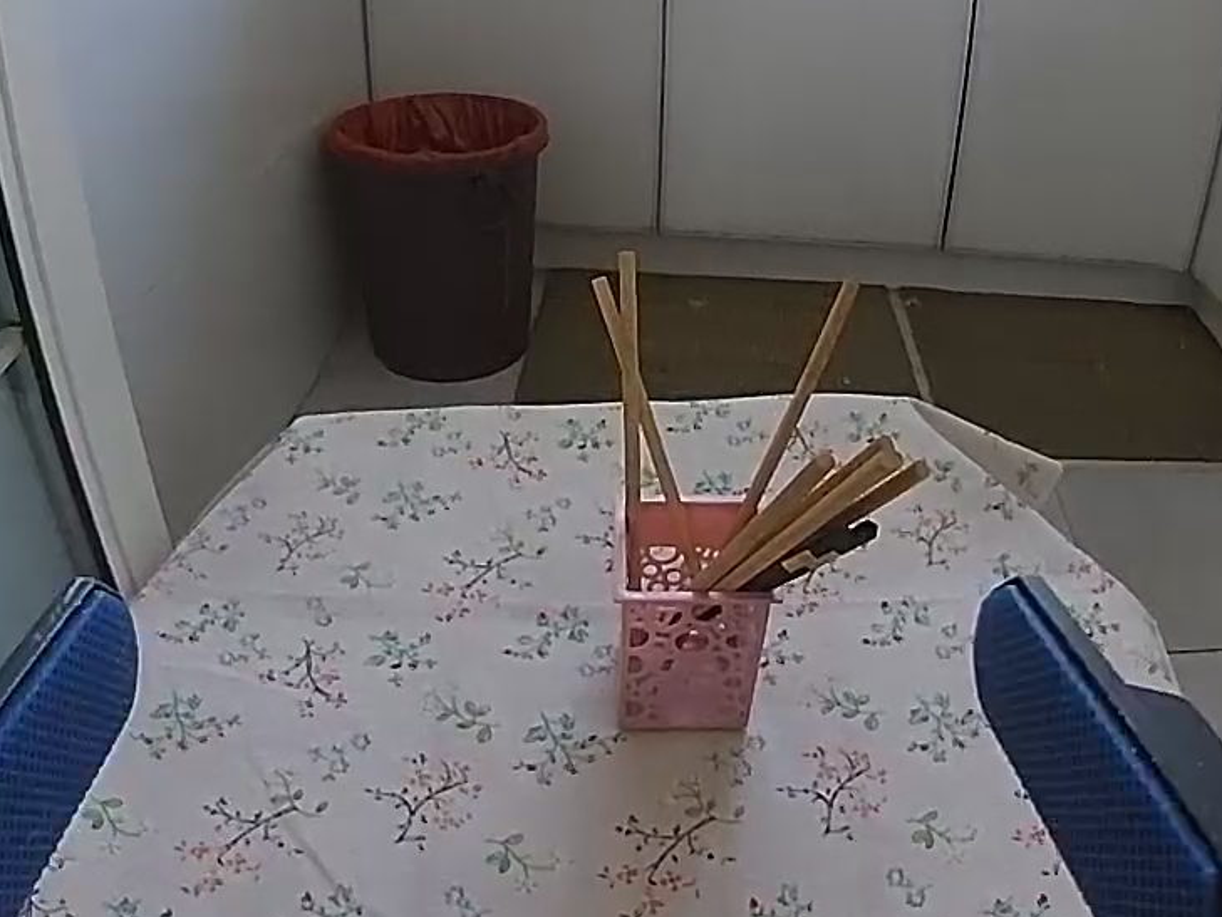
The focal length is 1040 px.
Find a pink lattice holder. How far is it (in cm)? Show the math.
Location: (688, 649)
Edges: (621, 615), (768, 615)
Size in pixels = 768 − 621 = 147 px
Actual size ≈ 6.9 cm
Depth = focal length × actual size / size in pixels = 1040 × 6.9 / 147 = 48.8 cm
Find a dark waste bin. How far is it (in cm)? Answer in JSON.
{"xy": [436, 173], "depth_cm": 112.0}
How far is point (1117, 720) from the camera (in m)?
0.082
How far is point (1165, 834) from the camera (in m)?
0.069
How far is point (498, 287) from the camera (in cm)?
124.3
